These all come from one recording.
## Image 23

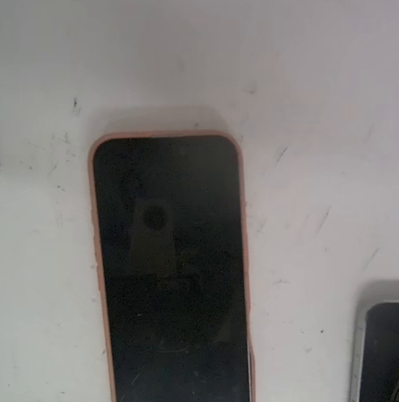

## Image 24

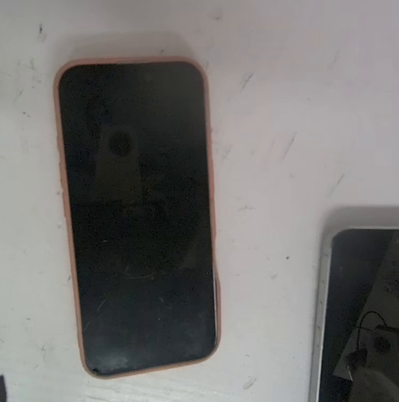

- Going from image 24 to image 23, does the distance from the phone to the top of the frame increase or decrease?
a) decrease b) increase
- b)
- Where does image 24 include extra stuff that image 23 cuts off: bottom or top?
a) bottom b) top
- a)
